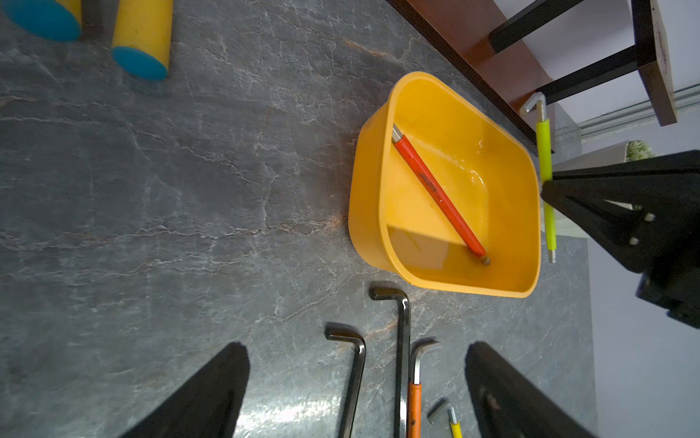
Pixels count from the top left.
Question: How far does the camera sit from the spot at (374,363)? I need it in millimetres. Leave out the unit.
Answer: 228

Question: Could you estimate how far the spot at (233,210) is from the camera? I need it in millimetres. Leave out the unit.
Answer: 175

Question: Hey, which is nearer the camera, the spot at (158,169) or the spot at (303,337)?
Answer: spot at (158,169)

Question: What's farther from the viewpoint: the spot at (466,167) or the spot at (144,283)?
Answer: spot at (466,167)

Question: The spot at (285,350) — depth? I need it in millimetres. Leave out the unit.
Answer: 185

